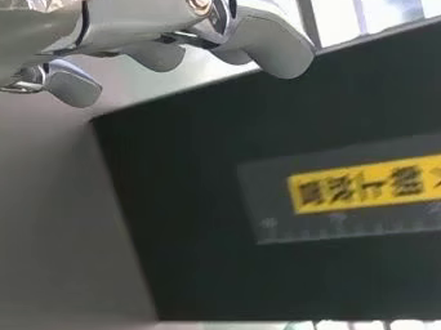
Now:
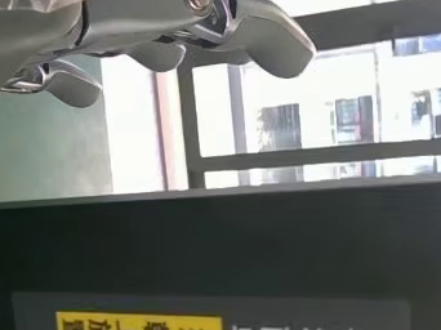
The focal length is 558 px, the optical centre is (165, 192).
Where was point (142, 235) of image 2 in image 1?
[380, 77]
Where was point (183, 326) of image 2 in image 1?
[438, 166]
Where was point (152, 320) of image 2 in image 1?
[400, 165]
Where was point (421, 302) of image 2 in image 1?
out of view
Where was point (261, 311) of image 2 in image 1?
out of view
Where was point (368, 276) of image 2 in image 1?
out of view
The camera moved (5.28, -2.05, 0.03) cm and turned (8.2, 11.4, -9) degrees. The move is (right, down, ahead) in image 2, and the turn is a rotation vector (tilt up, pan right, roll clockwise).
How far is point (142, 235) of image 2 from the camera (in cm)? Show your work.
Match in image 1: (380, 77)
Lens distortion: small
Corrected for the turn = (380, 77) rotated by (-8.2, -11.4, 9) degrees = (266, 186)
Parallax in x = 266 - 142 = 124 px
Pixels from centre = 266 - 165 = 101 px
Depth = (focal length * move right - pixels from centre * move ahead) / parallax = (558 * 5.28 - 101 * 0.03) / 124 = (2946.24 - 3.03) / 124 = 2943.21 / 124 = 23.7 cm
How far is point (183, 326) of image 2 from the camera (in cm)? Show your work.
Match in image 1: (438, 166)
Lens distortion: small
Corrected for the turn = (438, 166) rotated by (-8.2, -11.4, 9) degrees = (308, 277)
Parallax in x = 308 - 183 = 125 px
Pixels from centre = 308 - 165 = 143 px
Depth = (focal length * move right - pixels from centre * move ahead) / parallax = (558 * 5.28 - 143 * 0.03) / 125 = (2946.24 - 4.29) / 125 = 2941.95 / 125 = 23.5 cm
